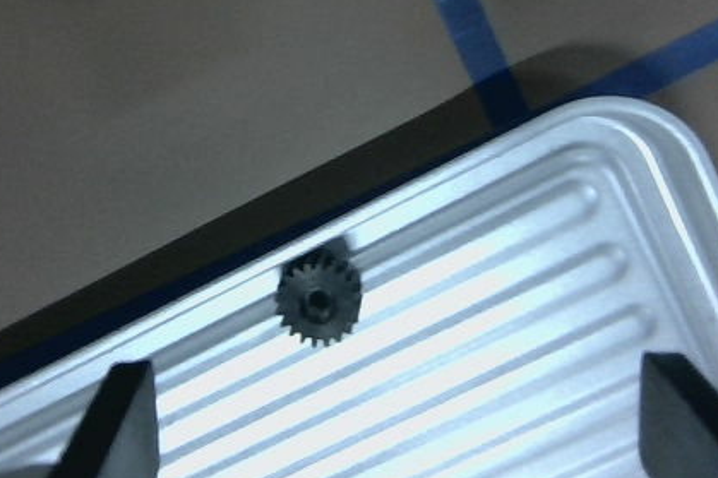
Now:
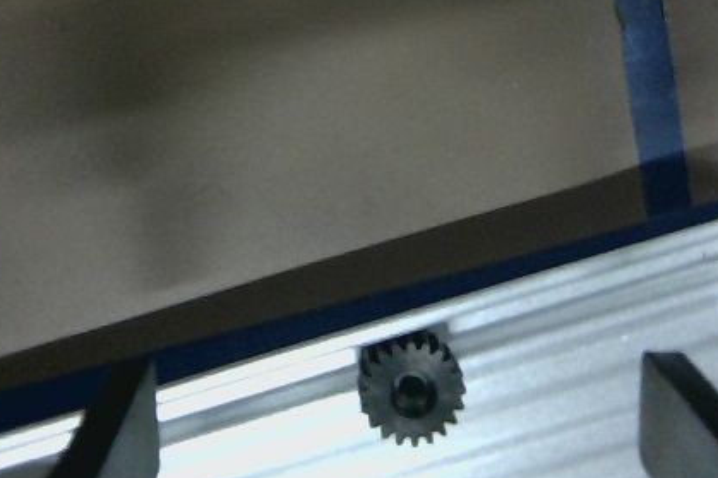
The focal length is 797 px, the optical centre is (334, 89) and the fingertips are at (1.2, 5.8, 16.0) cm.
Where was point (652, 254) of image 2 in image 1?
[498, 152]
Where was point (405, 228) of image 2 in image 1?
[289, 175]
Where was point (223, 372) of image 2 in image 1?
[162, 311]
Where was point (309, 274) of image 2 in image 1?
[217, 226]
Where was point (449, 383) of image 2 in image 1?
[347, 290]
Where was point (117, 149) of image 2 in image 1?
[67, 150]
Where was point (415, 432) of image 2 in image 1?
[326, 335]
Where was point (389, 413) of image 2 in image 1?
[302, 321]
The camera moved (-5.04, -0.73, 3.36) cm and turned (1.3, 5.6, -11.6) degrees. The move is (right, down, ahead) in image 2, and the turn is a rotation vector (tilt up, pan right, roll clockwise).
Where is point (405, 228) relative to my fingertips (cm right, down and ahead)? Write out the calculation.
In image 1: (289, 175)
Lens distortion: small
Corrected for the turn = (289, 175) rotated by (-1.3, -5.6, 11.6) degrees = (192, 175)
Disparity in x = 192 - 405 = -213 px
Pixels from centre = 192 - 334 = -142 px
Depth = (focal length · move right - pixels from centre · move ahead) / disparity = (797 · (-5.04) - (-142) · 3.36) / (-213) = (-4016.88 - (-477.12)) / (-213) = -3539.76 / (-213) = 16.6 cm
Right of the camera = (x - centre x) · depth / focal length = (405 - 334) · 16.6 / 797 = 1.5 cm
Down from the camera = (y - centre y) · depth / focal length = (228 - 89) · 16.6 / 797 = 2.9 cm
From the fingertips = (right, down, depth) - fingertips = (1.5, 2.9, 16.6) - (1.2, 5.8, 16.0) = (0.3, -2.9, 0.6) cm
Between the fingers? no
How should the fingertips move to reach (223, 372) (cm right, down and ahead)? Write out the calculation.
In image 1: (162, 311)
Lens distortion: small
Corrected for the turn = (162, 311) rotated by (-1.3, -5.6, 11.6) degrees = (33, 289)
Disparity in x = 33 - 223 = -190 px
Pixels from centre = 33 - 334 = -301 px
Depth = (focal length · move right - pixels from centre · move ahead) / disparity = (797 · (-5.04) - (-301) · 3.36) / (-190) = (-4016.88 - (-1011.36)) / (-190) = -3005.52 / (-190) = 15.8 cm
Right of the camera = (x - centre x) · depth / focal length = (223 - 334) · 15.8 / 797 = -2.2 cm
Down from the camera = (y - centre y) · depth / focal length = (372 - 89) · 15.8 / 797 = 5.6 cm
From the fingertips = (right, down, depth) - fingertips = (-2.2, 5.6, 15.8) - (1.2, 5.8, 16.0) = (-3.4, -0.2, -0.2) cm
Between the fingers? maybe
